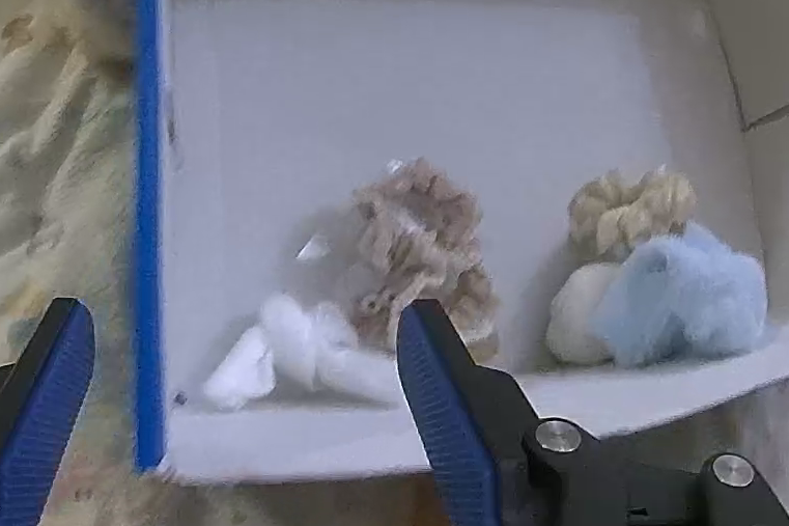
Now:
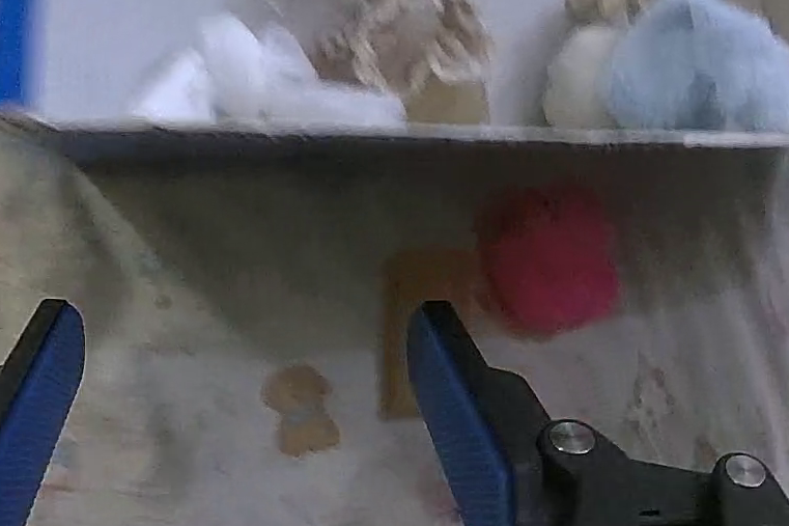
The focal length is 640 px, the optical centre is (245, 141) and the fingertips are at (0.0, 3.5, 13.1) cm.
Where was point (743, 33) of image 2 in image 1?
[710, 280]
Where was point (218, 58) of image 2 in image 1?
[277, 332]
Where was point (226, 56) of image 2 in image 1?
[283, 331]
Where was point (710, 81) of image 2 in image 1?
[681, 322]
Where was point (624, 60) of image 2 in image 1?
[611, 303]
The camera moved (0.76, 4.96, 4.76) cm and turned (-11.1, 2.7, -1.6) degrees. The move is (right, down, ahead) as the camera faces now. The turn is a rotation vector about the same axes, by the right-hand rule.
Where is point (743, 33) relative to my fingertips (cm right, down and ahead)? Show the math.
Same point in image 1: (710, 280)
Lens distortion: too large to triangulate
Depth ≈ 14.6 cm
Right of the camera ≈ 14.9 cm
Down from the camera ≈ -3.2 cm
Offset = (right, down, depth) - fingertips = (14.9, -3.2, 14.6) - (0.0, 3.5, 13.1) = (14.9, -6.7, 1.5) cm
Between the fingers? no
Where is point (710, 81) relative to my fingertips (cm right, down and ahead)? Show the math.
Same point in image 1: (681, 322)
Lens distortion: too large to triangulate
Depth ≈ 15.4 cm
Right of the camera ≈ 13.9 cm
Down from the camera ≈ -1.8 cm
Offset = (right, down, depth) - fingertips = (13.9, -1.8, 15.4) - (0.0, 3.5, 13.1) = (13.9, -5.3, 2.3) cm
Between the fingers? no
